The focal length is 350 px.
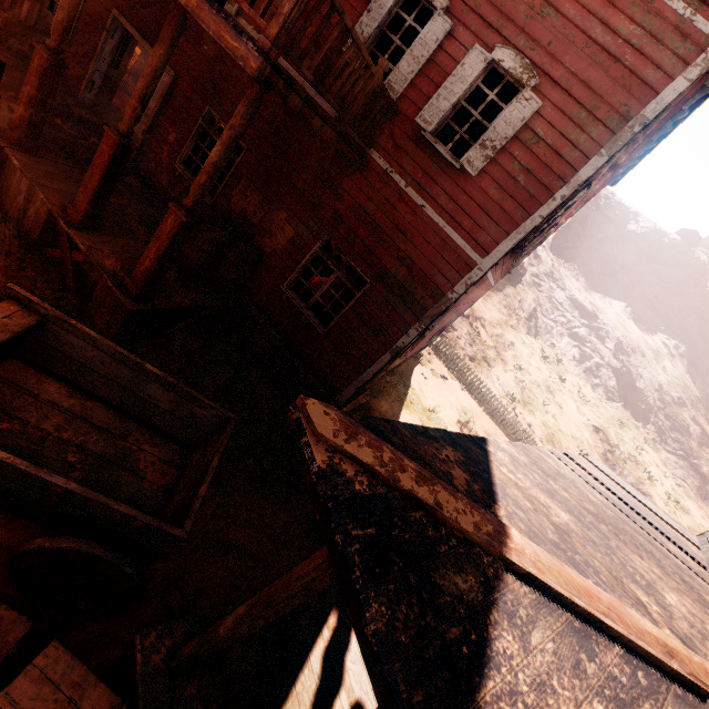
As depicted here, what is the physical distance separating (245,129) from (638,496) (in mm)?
10115

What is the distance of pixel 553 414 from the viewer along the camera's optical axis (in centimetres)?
2464

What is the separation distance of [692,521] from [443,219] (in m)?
31.9

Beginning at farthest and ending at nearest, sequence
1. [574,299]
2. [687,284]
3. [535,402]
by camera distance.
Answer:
[687,284] → [574,299] → [535,402]

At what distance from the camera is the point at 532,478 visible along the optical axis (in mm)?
3531

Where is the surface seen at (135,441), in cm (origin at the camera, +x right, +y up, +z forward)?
(-253, -101, 410)

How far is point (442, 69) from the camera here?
5984 millimetres

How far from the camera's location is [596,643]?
1.79 metres

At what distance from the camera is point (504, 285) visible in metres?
35.2

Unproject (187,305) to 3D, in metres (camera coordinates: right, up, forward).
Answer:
(-3.04, 0.90, 6.47)

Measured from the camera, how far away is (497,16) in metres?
5.59

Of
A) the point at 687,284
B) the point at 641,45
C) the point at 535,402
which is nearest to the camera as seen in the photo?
the point at 641,45

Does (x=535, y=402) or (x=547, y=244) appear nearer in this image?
(x=535, y=402)

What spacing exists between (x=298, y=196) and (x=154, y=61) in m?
3.02

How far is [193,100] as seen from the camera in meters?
7.89

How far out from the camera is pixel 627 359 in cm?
3828

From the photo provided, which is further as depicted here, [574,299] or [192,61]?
[574,299]

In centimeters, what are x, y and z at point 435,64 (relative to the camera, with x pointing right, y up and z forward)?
(138, 492, 602)

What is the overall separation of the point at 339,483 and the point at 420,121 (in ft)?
21.7

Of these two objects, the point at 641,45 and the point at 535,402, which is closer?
the point at 641,45

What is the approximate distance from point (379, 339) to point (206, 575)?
15.5 ft

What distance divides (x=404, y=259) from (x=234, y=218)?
4.07 metres

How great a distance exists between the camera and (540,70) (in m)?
5.50
